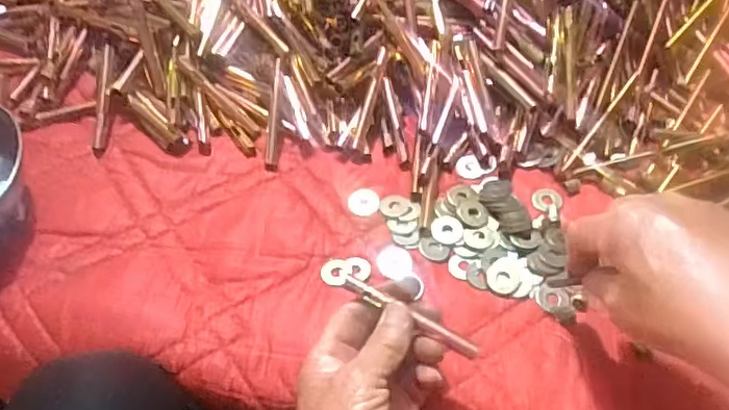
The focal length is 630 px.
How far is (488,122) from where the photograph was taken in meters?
0.494

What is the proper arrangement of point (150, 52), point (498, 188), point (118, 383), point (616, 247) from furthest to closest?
point (150, 52) → point (498, 188) → point (118, 383) → point (616, 247)

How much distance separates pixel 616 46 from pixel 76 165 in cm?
44.7

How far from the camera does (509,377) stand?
1.281ft

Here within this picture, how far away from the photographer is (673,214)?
294 mm

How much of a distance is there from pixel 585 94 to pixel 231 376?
1.143ft

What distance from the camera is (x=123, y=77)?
1.711 ft

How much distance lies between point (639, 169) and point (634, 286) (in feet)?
0.681

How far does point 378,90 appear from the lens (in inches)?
20.10

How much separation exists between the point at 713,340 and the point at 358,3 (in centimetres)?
38.4

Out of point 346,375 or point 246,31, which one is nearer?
point 346,375

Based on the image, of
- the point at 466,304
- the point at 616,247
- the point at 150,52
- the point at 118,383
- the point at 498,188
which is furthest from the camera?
the point at 150,52

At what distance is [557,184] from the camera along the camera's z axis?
47.9 cm

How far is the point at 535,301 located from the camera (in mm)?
420

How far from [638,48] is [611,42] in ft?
0.083

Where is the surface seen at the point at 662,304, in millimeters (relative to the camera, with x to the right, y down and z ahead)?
(130, 43, 274)

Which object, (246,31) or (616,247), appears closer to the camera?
(616,247)

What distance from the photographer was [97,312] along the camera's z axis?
414 millimetres

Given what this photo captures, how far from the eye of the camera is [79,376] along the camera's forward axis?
13.79 inches

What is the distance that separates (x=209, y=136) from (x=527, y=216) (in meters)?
0.258

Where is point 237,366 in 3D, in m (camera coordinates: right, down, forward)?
(-0.080, 0.103, 0.397)

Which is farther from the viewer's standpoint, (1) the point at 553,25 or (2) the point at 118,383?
(1) the point at 553,25

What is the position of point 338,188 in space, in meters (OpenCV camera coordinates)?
(-0.020, -0.012, 0.485)
